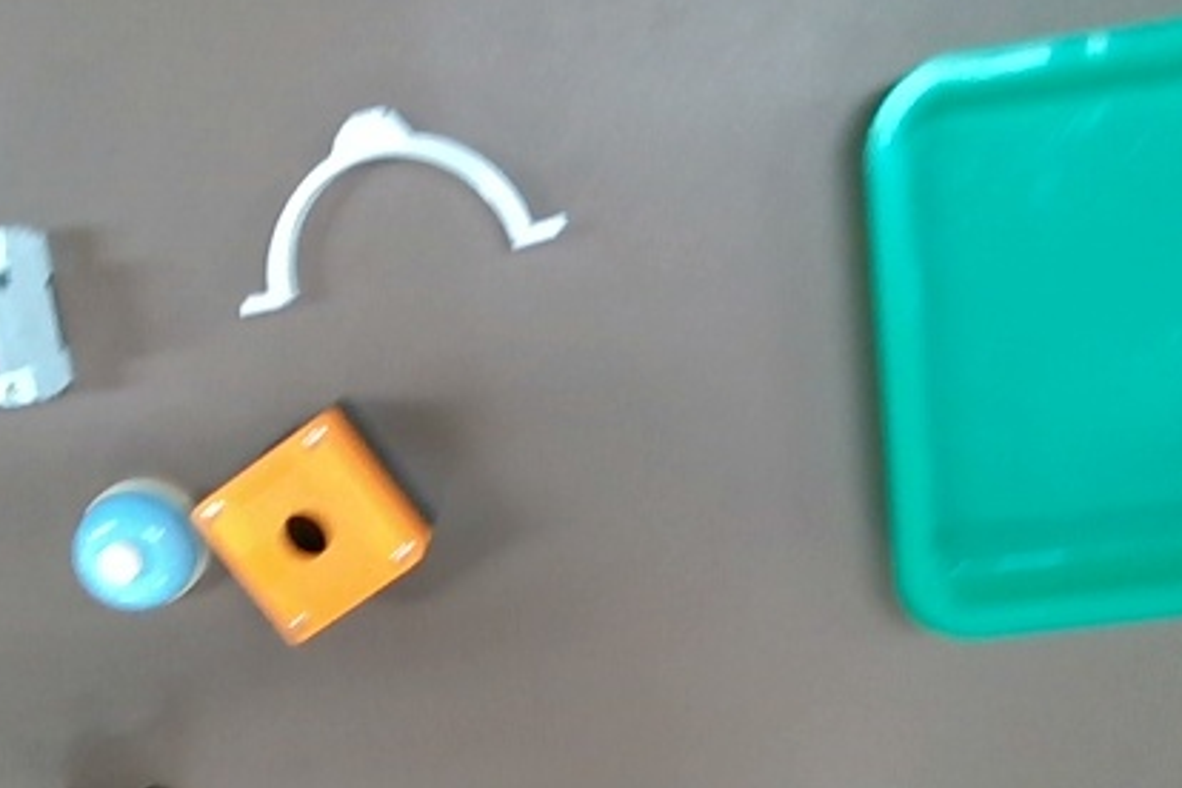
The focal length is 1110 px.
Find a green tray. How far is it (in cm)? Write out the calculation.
Location: (1146, 229)
Opposite edges: (1135, 31), (1180, 612)
Size in the image = √((1180 - 1135)² + (612 - 31)²) = 583 px
Physical size ≈ 26.0 cm
Depth = focal length · physical size / size in the image = 1110 · 26.0 / 583 = 49.5 cm
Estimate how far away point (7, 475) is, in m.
0.556
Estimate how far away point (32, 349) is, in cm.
50.1
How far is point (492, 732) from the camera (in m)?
0.575
